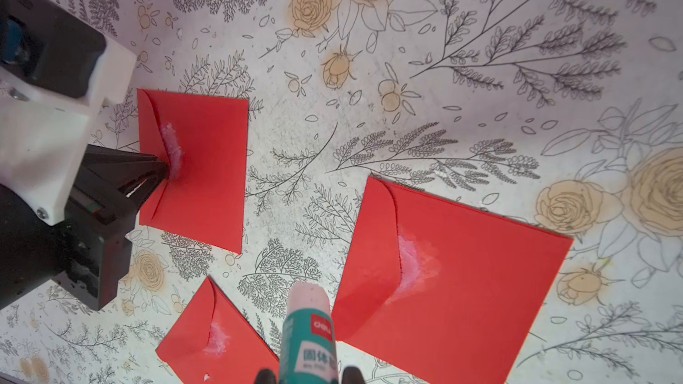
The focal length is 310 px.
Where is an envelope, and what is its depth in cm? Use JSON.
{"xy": [450, 273], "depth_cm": 18.3}
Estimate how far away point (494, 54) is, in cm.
15.6
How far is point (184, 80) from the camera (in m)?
0.23
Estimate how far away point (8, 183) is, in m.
0.14
